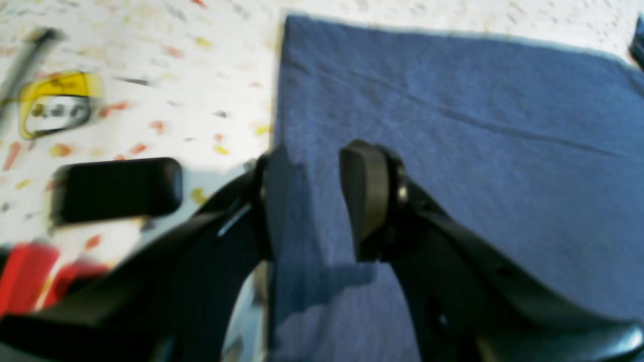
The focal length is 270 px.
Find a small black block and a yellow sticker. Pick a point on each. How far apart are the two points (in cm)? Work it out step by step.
Small black block: pixel (115, 188), depth ≈ 17.5 cm
Yellow sticker: pixel (58, 103), depth ≈ 19.1 cm
Difference across the image ≈ 8.1 cm
Depth difference = 19.1 − 17.5 = 1.6 cm
Straight-line distance = √(difference across the image² + depth difference²) = √(8.1² + 1.6²) = 8.3 cm
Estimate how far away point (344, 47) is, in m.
0.24
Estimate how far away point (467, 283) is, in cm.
6.1
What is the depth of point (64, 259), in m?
0.16
